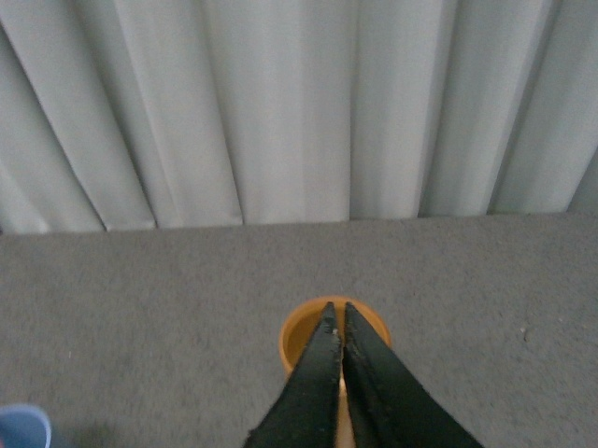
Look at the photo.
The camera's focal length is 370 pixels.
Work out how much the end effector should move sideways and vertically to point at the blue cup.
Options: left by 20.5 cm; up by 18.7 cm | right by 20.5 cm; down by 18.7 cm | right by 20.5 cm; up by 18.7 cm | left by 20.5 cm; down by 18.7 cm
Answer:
left by 20.5 cm; down by 18.7 cm
